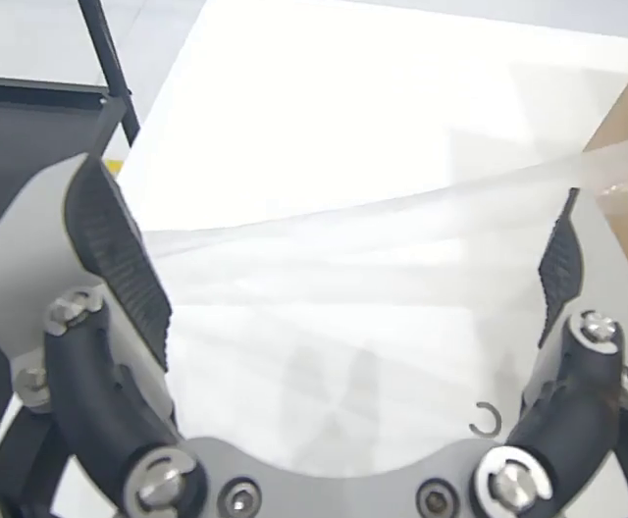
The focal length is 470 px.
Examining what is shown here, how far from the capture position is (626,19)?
1.67m

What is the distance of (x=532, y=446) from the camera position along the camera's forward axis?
6.9 cm

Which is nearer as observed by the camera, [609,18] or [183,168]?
[183,168]

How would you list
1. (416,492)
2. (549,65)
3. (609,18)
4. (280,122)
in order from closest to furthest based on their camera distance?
1. (416,492)
2. (280,122)
3. (549,65)
4. (609,18)

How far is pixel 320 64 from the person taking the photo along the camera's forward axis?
408mm

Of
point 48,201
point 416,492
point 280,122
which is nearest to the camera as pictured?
point 416,492

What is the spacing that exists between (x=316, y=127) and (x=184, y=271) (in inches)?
6.16

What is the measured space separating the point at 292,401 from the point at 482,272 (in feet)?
0.47

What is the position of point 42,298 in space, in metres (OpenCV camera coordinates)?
(-0.049, 0.007, 0.089)

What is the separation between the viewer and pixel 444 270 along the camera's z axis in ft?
1.00

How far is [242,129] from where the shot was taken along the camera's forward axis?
364mm

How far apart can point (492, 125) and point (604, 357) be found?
0.34 m

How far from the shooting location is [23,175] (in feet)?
1.91

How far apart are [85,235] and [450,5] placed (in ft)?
6.24

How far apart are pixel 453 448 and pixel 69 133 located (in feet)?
2.25

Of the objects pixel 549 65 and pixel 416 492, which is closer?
pixel 416 492

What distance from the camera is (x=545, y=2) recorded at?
1694mm

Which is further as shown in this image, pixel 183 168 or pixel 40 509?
pixel 183 168

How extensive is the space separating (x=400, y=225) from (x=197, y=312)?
0.470 ft

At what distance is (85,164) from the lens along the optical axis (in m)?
0.10

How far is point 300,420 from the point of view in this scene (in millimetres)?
258

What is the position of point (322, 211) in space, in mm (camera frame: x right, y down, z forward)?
(7, -33, 326)

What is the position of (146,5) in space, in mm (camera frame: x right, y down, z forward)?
(-582, -865, 1502)
